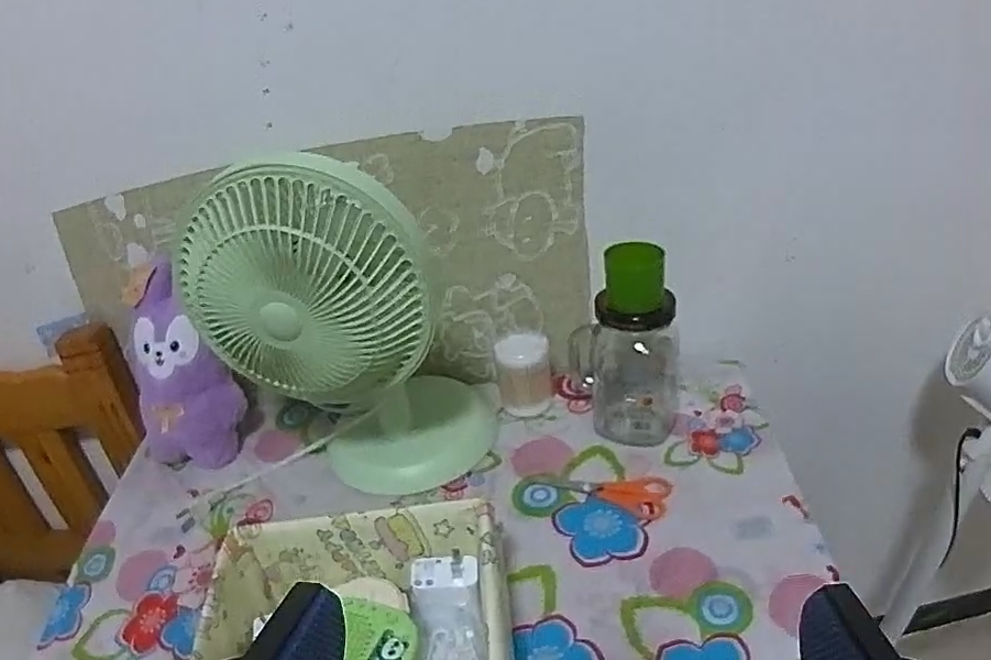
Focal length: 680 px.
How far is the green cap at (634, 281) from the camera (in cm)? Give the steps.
Actual size ~ 6.3 cm
Endpoints: (634, 241), (634, 315)
Size in the image = 315 - 241 = 74 px
Depth = focal length * actual size / size in the image = 680 * 6.3 / 74 = 57.9 cm
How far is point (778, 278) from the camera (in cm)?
71.8
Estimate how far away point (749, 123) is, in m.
0.61
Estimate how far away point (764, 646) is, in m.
0.46
